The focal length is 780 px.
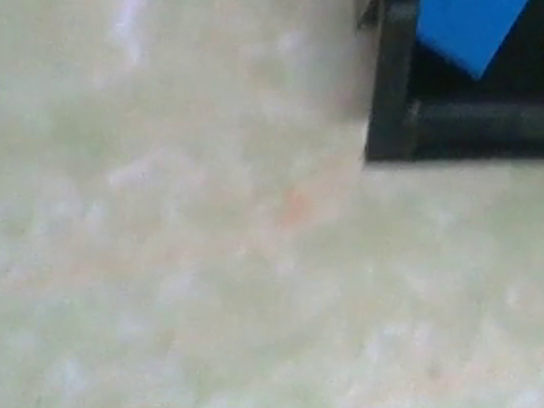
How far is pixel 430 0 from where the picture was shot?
246 mm

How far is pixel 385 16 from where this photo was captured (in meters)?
0.20

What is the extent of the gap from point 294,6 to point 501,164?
0.10 meters

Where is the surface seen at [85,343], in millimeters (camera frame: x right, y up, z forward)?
(-62, -47, 280)

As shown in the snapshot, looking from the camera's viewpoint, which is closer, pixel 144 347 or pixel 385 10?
pixel 385 10

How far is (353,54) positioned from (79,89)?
9.6 centimetres

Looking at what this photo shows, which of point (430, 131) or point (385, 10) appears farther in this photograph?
point (430, 131)

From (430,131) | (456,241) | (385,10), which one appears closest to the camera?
(385,10)

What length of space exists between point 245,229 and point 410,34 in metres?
0.10

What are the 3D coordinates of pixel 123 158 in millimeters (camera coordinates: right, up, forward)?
(-50, 16, 280)

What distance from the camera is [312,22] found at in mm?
280

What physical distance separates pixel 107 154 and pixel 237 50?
0.190ft

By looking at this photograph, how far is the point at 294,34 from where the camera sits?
0.28 m

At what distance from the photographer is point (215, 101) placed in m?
0.28

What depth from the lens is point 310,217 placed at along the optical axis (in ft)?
0.92

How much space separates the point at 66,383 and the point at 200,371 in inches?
1.76

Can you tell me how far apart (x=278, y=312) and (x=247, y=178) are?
49 mm

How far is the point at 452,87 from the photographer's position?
0.898ft

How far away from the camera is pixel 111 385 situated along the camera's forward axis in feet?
0.92

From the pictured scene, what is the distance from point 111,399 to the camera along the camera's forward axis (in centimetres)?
28.0

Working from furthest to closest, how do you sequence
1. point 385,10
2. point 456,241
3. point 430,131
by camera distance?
point 456,241 → point 430,131 → point 385,10

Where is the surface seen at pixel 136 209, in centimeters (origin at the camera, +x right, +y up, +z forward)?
(-4.6, -0.2, 28.0)
